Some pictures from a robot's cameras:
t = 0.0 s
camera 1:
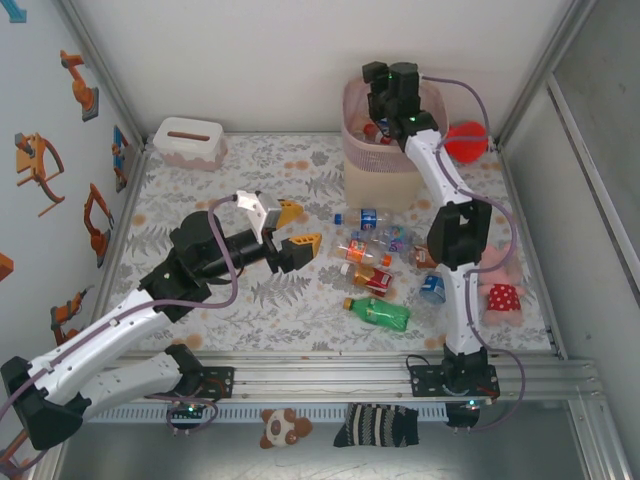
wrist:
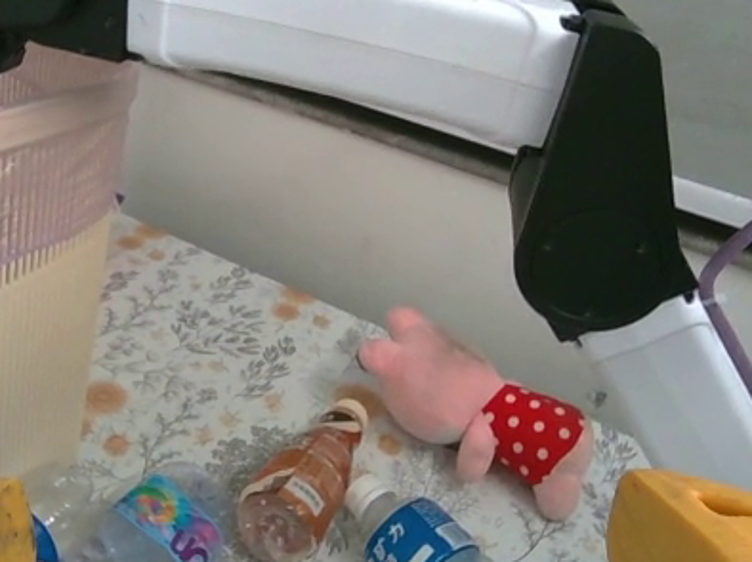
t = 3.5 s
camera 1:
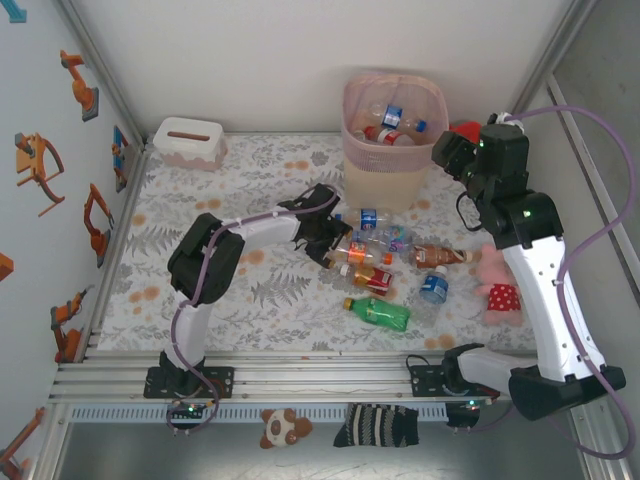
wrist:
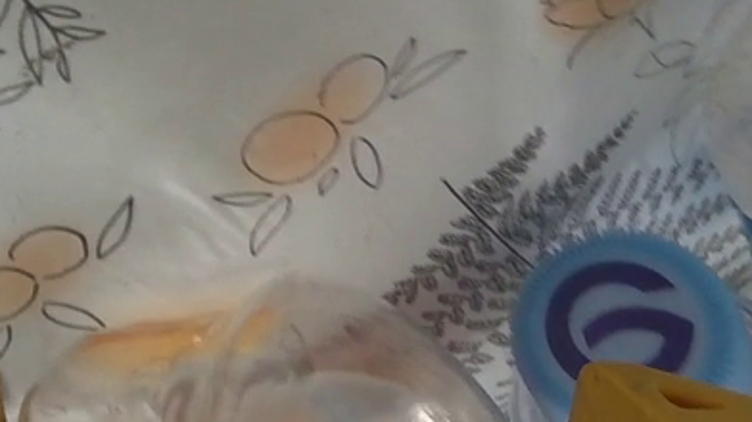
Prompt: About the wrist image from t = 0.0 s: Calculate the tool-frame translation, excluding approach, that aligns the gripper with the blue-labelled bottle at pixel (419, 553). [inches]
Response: right 3 inches / down 12 inches

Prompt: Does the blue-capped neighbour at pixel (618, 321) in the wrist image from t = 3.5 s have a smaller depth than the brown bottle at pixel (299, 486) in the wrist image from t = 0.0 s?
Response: yes

